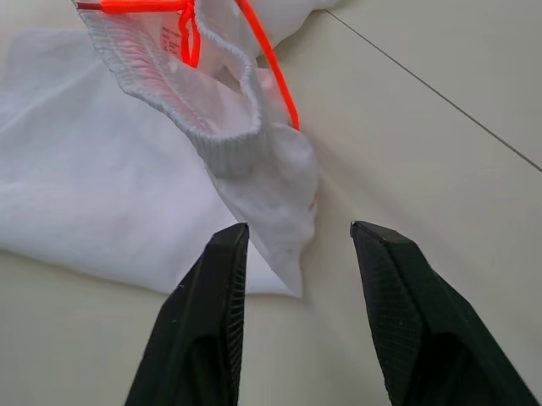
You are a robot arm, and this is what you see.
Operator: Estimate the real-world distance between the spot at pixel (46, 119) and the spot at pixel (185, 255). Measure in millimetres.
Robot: 163 millimetres
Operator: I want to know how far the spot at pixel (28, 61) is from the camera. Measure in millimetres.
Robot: 285 millimetres
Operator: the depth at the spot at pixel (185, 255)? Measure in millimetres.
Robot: 185 millimetres
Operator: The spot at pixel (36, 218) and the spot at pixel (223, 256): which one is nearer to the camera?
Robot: the spot at pixel (223, 256)
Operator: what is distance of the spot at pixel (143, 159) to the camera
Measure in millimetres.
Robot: 220 millimetres
